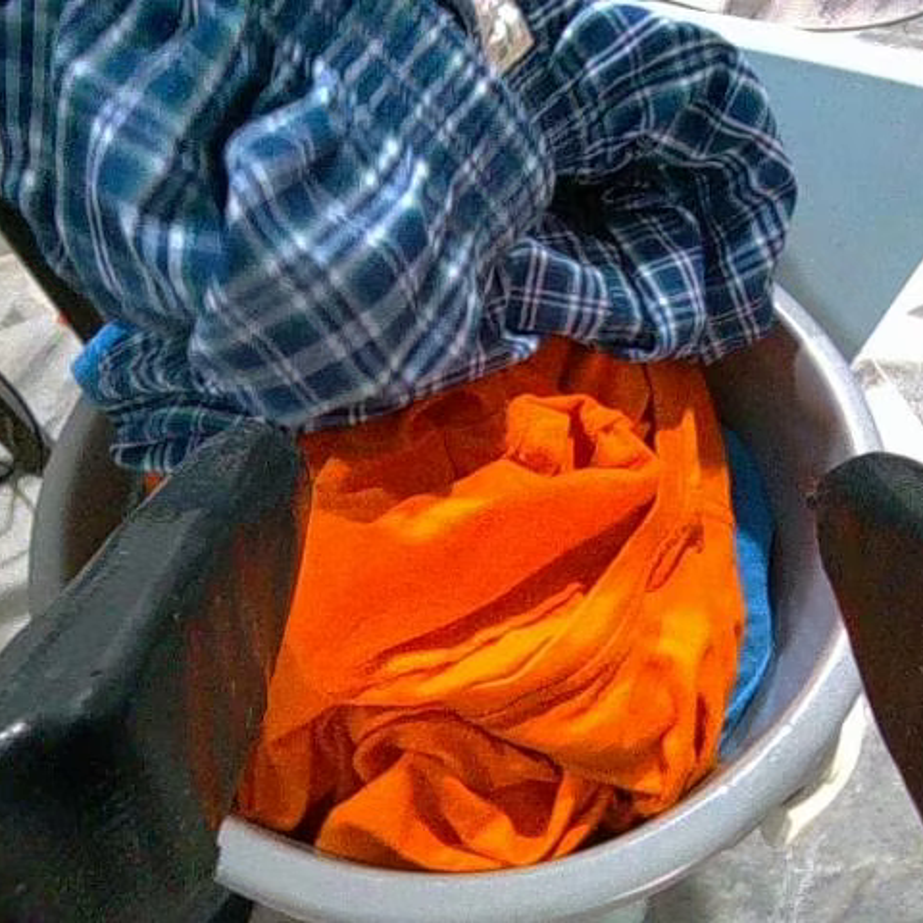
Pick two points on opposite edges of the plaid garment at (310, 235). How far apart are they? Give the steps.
True span ≈ 24.6 cm
Edges: (37, 235), (783, 235)
Span in the image = 783 - 37 = 746 px
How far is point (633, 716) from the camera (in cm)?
24.6
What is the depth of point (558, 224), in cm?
26.5
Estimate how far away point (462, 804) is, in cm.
23.9
